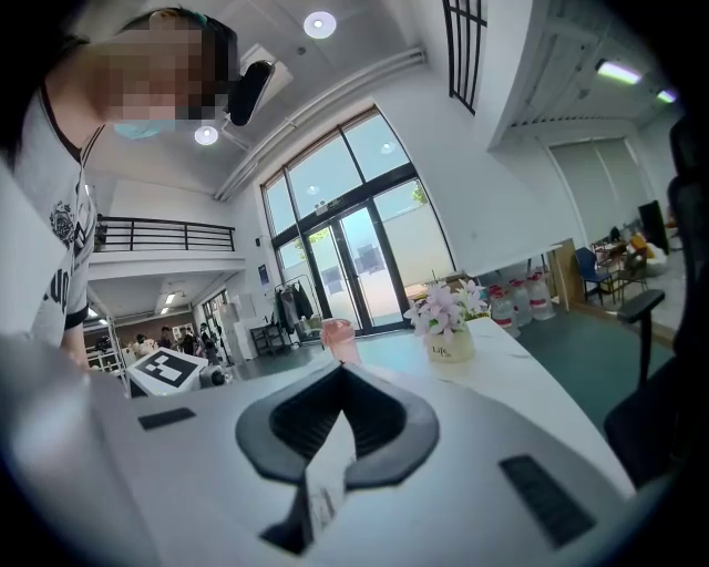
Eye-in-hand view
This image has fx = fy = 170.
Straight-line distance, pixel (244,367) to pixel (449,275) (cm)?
418.4 centimeters.
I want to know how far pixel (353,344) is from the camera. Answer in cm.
45.8 centimeters.
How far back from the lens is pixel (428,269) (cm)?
244.7 centimeters.
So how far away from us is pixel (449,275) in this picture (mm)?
2001 millimeters.
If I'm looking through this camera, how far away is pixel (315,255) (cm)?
325.6 centimeters.
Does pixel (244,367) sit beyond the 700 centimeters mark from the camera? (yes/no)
No.
